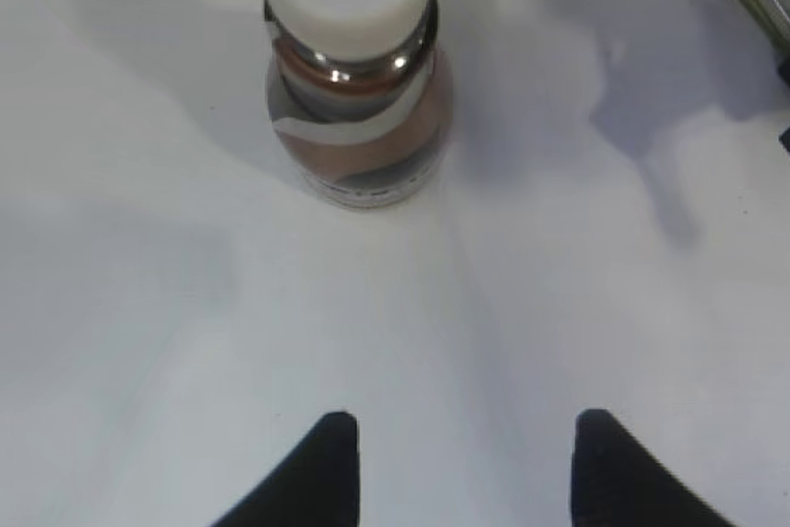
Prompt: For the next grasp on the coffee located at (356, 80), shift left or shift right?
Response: Left, no doubt.

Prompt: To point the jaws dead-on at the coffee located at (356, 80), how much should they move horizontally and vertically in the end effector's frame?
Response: You'd move 2.4 cm to the left and 5.8 cm up.

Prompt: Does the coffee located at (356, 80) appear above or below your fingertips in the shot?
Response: The coffee located at (356, 80) appears above the fingertips in the shot.

